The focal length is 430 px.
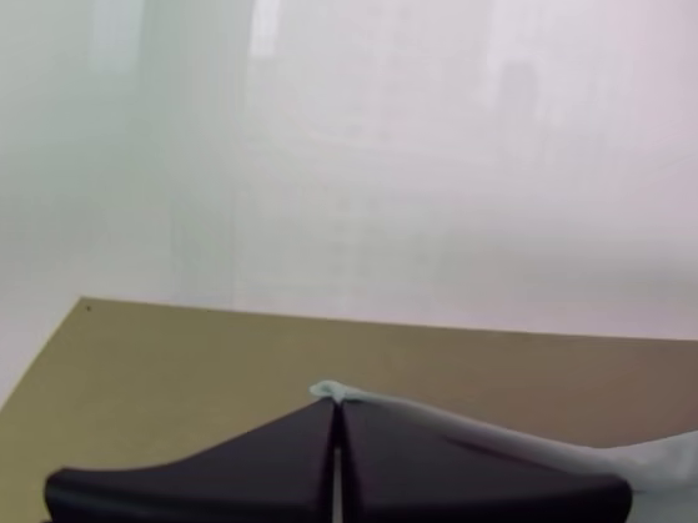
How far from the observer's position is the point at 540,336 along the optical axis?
1.883 ft

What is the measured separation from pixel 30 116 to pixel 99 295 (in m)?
0.260

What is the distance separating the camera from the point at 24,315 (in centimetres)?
51.0

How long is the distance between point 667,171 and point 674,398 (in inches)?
13.74

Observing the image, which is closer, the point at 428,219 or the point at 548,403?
the point at 548,403

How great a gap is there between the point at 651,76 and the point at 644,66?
0.019 m

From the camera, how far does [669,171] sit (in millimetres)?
540

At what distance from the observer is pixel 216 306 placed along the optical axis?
0.540m

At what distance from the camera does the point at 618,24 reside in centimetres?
43.9

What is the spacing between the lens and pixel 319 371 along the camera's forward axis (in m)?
0.440

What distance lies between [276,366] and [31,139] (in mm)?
421

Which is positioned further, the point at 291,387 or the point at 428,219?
the point at 428,219

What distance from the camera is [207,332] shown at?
1.549ft

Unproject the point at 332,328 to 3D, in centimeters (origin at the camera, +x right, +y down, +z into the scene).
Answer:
(-2.0, 8.2, 52.0)

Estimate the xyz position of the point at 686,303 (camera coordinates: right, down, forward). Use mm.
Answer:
(660, 68, 651)

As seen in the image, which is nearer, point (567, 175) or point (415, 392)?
point (415, 392)

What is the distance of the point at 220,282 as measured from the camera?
1.737 feet

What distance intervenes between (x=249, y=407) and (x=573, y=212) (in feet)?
1.613

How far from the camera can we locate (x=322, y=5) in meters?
0.414

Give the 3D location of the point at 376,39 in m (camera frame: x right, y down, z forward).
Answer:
(0.031, -0.249, 0.437)

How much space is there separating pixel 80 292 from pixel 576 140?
701mm
